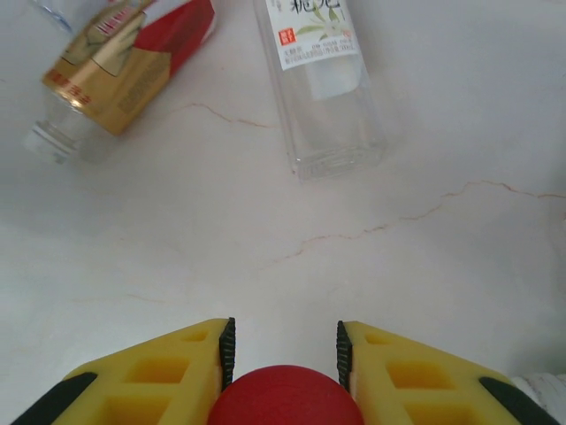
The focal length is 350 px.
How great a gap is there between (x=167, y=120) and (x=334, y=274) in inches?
7.52

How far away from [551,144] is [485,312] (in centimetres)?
13.5

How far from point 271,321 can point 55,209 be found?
0.206 metres

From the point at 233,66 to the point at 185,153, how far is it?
88mm

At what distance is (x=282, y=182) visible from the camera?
274mm

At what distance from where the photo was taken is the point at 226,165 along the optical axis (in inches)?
11.16

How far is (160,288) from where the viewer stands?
266 millimetres

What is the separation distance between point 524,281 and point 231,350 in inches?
9.18

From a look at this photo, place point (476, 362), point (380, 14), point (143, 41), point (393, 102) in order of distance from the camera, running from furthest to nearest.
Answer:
1. point (380, 14)
2. point (393, 102)
3. point (143, 41)
4. point (476, 362)

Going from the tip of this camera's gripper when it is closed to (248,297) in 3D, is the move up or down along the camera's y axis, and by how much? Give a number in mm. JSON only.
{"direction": "down", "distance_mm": 29}

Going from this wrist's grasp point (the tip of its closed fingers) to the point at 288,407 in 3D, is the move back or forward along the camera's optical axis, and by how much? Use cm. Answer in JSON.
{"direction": "back", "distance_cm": 2.9}

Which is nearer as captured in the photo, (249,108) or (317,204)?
(317,204)

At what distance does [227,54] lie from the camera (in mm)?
308

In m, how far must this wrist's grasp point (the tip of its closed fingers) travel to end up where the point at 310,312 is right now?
0.162

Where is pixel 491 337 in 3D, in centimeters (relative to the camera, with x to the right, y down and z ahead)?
(14.2, 8.4, 23.2)

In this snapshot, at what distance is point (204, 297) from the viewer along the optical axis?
26.1 cm

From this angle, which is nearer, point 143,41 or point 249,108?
point 143,41

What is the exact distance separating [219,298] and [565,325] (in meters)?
0.237

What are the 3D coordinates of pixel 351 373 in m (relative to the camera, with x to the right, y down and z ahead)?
(0.016, 0.036, 0.078)

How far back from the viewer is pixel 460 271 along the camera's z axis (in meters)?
0.244

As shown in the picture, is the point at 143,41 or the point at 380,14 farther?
the point at 380,14

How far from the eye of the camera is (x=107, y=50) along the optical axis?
0.806ft

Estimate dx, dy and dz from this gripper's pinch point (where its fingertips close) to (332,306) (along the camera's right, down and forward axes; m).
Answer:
(0.035, 0.034, 0.155)

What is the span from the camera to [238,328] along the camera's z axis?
0.253 meters

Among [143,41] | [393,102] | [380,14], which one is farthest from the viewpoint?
[380,14]

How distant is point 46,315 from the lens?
0.272 meters

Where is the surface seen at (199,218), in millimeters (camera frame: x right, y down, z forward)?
(-65, 4, 276)
